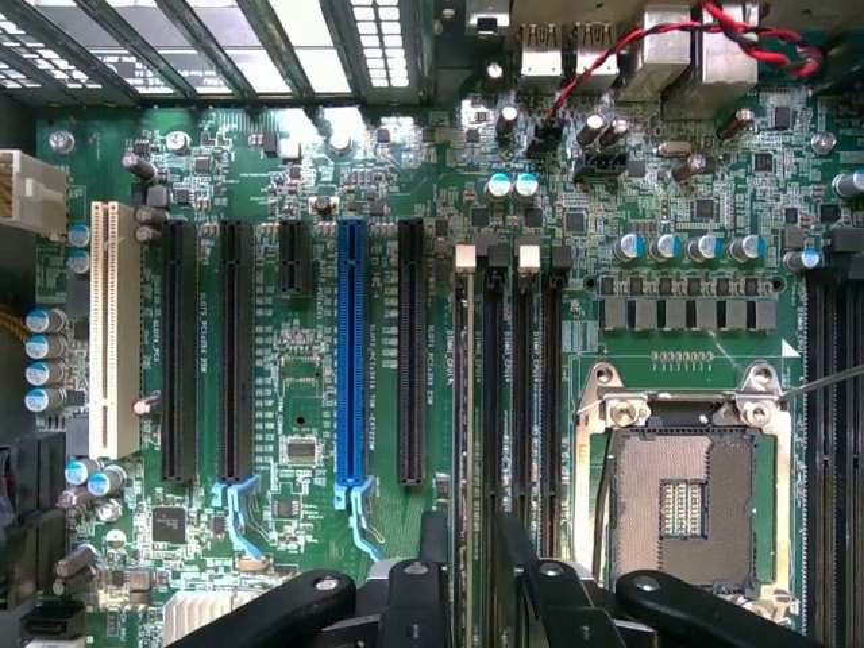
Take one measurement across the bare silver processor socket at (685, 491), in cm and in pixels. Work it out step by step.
Physical span ≈ 7.7 cm
Endpoints: (573, 491), (790, 491)
Span in pixels = 790 - 573 = 217 px
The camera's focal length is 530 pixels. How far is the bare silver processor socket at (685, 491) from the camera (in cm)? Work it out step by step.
Distance = focal length * physical span / span in pixels = 530 * 7.7 / 217 = 18.8 cm
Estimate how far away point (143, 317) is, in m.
0.189
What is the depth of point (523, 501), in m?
0.185
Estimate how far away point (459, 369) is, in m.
0.187
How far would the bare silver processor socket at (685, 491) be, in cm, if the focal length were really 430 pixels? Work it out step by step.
Distance = focal length * physical span / span in pixels = 430 * 7.7 / 217 = 15.3 cm
